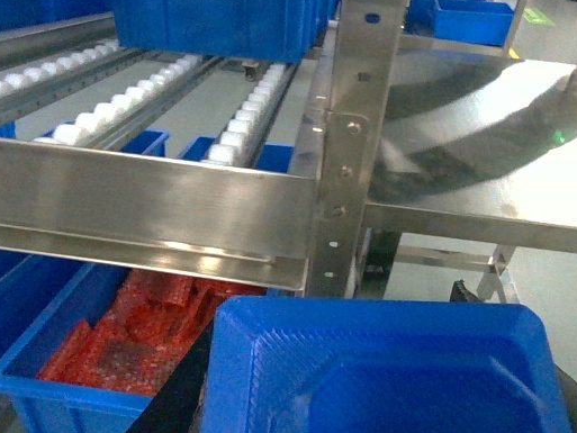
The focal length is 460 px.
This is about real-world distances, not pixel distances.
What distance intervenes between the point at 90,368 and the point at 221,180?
52.7cm

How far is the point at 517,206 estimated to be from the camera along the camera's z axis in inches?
21.05

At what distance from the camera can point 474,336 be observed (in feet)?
0.206

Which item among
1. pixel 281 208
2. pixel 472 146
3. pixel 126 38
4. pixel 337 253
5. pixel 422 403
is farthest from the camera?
pixel 126 38

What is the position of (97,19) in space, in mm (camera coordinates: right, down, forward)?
(-354, -366, 849)

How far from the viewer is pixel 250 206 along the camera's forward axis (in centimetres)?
32.3

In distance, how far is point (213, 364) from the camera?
0.064 m

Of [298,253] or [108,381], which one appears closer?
[298,253]

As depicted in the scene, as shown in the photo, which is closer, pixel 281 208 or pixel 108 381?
pixel 281 208

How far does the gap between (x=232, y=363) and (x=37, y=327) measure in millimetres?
735

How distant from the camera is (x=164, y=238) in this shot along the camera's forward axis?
1.140 ft

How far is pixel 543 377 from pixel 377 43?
0.347m

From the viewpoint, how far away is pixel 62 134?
1.352 ft

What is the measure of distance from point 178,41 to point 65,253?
0.485 meters

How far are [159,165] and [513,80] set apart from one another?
2.712 ft

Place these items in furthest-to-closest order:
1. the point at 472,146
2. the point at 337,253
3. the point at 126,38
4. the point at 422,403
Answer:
the point at 126,38 → the point at 472,146 → the point at 337,253 → the point at 422,403

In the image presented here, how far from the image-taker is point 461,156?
2.058 ft

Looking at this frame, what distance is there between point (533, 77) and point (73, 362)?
1.007 meters

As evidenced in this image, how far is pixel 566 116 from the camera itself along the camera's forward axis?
2.534ft

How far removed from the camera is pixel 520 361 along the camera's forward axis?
0.061 metres

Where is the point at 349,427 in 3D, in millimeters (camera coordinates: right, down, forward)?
(8, 27, 57)

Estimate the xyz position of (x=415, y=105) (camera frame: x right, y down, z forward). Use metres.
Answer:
(0.214, -0.188, 0.756)
